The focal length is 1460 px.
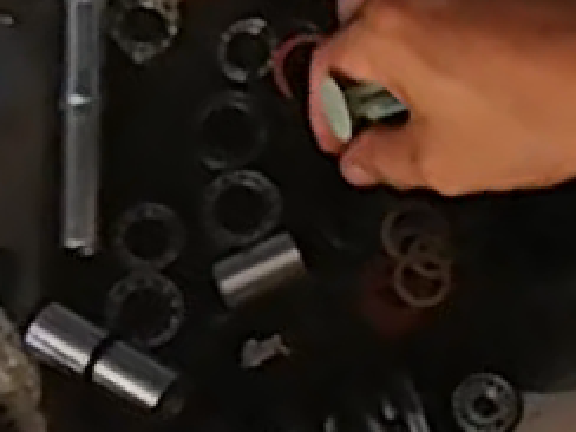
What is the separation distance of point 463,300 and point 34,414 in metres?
0.16

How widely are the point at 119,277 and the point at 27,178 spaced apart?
5.7cm

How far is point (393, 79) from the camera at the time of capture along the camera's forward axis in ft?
1.58

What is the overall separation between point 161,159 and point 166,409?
0.345ft

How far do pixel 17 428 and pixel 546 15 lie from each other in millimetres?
240

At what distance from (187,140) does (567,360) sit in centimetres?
16.7

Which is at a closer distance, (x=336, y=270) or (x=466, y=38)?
(x=466, y=38)

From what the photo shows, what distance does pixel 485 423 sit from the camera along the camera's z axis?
0.49m

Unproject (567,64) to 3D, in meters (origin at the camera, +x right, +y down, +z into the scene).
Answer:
(0.085, -0.046, 0.445)

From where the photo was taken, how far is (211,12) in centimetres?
58.8

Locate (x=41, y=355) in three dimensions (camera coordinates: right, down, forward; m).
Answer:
(-0.090, 0.051, 0.532)

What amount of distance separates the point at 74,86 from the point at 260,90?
73 mm

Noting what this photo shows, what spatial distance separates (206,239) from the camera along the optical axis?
0.55 metres

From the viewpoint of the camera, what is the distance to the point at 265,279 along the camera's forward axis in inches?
21.15

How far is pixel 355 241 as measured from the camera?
55.4cm

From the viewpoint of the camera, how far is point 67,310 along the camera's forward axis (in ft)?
1.76

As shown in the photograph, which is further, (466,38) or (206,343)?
(206,343)

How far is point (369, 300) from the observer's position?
547 mm

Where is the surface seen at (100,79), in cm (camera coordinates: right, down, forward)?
(-7.4, -5.4, 57.1)

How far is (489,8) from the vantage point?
0.47 metres
